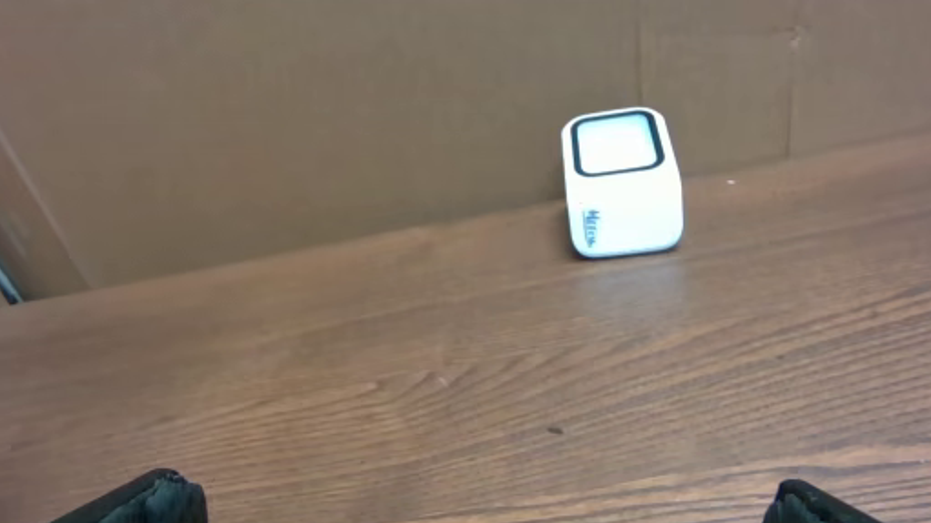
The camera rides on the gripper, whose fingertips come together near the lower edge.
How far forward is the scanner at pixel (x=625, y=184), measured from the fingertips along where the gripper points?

The scanner at pixel (x=625, y=184) is 392 mm ahead.

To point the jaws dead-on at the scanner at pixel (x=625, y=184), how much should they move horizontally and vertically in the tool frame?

Go 115 mm to the right and 55 mm down.

